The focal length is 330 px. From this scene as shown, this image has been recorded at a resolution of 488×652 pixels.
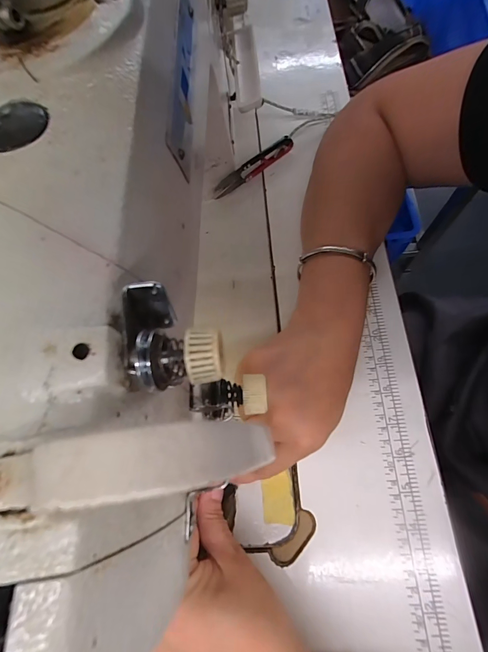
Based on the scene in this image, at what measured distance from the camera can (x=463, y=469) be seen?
1.162 ft

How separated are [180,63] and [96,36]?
48 mm

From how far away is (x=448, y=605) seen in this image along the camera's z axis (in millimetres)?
231

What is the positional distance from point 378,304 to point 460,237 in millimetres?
890

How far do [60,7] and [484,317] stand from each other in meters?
0.488

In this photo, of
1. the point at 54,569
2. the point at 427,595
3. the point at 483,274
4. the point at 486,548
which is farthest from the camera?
the point at 483,274

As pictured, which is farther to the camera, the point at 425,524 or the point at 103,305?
the point at 425,524

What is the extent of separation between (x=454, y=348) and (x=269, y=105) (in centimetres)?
36.3

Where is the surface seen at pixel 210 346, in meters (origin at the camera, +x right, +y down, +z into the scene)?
(-0.009, 0.005, 0.083)

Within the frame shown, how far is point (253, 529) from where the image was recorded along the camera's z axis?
256mm

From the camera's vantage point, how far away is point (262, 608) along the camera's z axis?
20.0 cm

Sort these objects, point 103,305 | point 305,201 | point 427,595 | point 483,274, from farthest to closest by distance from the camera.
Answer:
point 483,274 → point 305,201 → point 427,595 → point 103,305

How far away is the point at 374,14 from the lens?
0.657 metres

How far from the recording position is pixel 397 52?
0.581 metres

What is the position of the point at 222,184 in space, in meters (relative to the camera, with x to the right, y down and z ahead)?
(-0.023, -0.149, 0.347)

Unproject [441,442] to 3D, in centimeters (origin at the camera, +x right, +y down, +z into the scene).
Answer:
(22.5, 13.2, 37.4)

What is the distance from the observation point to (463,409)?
385 mm

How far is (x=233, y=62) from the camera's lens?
12.52 inches

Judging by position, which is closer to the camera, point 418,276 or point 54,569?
point 54,569

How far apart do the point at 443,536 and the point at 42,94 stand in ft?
1.130

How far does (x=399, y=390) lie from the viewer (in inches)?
11.06

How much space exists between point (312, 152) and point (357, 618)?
1.395 feet

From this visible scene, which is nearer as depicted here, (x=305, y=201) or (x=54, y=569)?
(x=54, y=569)
